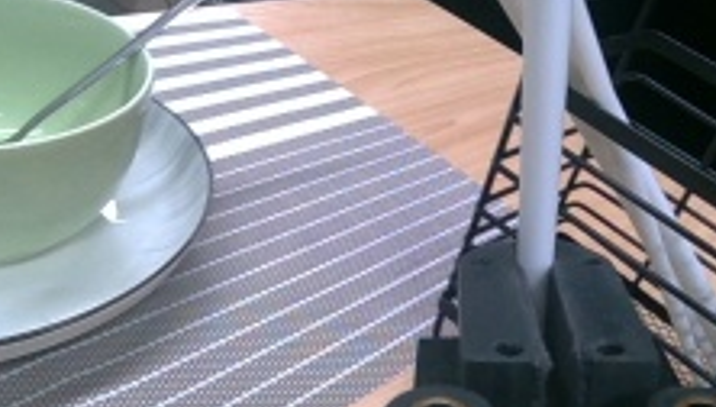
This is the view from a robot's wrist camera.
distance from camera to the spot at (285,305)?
289 millimeters
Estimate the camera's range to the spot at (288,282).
300 millimeters
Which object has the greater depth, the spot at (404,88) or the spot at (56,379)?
the spot at (404,88)
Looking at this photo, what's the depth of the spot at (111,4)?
1807 millimeters
